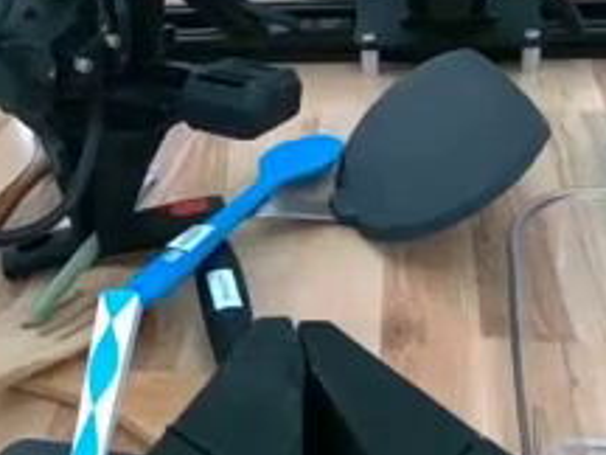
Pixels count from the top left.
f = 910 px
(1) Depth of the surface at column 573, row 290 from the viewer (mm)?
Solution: 435 millimetres
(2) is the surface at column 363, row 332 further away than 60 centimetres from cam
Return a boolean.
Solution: False
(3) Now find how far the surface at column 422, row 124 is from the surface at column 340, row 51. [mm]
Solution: 182 millimetres
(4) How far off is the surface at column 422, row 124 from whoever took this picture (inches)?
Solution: 19.1 inches
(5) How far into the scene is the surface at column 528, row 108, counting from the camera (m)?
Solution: 0.447 metres
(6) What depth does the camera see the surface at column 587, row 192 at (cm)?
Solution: 50.1 centimetres
